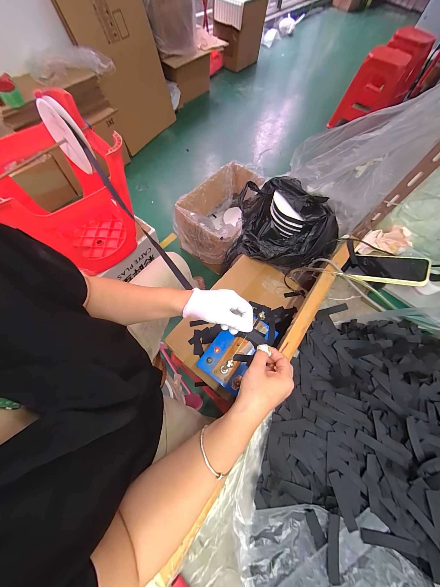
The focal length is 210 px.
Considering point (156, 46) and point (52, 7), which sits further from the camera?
point (156, 46)

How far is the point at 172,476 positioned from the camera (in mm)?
268

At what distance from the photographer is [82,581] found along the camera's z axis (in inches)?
6.86

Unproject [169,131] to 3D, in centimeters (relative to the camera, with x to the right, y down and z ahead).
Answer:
(-44.9, -144.6, 186.2)

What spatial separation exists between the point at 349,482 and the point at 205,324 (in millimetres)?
434

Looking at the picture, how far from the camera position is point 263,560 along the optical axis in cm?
29.7

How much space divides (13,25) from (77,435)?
195.3cm

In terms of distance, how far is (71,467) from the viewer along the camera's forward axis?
0.600ft

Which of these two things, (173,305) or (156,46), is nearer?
(173,305)

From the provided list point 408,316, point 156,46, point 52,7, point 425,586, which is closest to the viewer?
point 425,586

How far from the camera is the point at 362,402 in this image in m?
0.37

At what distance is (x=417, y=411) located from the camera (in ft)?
1.21

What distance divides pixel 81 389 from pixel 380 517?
0.45 metres

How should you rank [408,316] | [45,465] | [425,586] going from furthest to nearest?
[408,316]
[425,586]
[45,465]

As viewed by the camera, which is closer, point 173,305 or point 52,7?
point 173,305

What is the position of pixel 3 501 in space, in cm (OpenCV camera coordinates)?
(-14.1, 13.6, 13.8)

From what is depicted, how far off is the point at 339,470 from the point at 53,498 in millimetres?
381

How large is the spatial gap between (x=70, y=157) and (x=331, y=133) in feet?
2.65

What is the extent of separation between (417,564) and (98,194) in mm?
1308

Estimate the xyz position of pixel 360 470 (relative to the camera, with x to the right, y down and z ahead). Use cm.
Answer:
(22.1, 27.7, 33.5)

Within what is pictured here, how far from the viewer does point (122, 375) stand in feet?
0.94

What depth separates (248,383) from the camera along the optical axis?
0.30m

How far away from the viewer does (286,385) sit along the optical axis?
0.30 m
